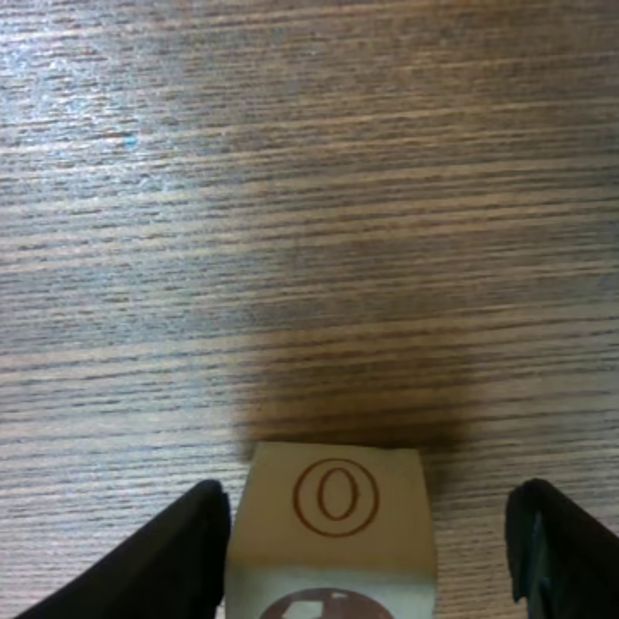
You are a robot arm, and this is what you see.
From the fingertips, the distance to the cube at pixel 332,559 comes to 0.016 metres.
